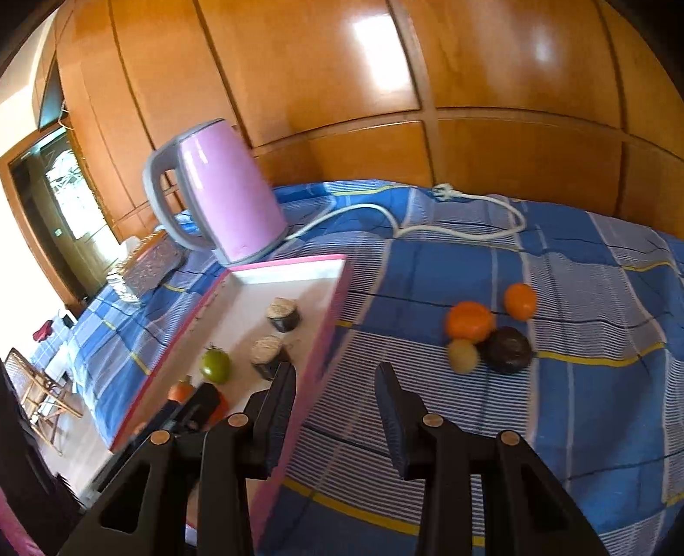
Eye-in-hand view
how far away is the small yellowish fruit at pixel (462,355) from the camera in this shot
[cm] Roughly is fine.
The small yellowish fruit at pixel (462,355) sits about 19 centimetres away.
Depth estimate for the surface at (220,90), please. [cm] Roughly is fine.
Its depth is about 45 centimetres.
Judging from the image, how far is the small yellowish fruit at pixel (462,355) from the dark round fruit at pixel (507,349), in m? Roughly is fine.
Around 0.04 metres, point to point.
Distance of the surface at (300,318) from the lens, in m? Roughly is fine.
It's roughly 0.28 metres from the lens.
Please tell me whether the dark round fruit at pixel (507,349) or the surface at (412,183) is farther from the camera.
Farther: the surface at (412,183)
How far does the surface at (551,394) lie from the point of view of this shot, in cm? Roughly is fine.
Looks like 15 centimetres.
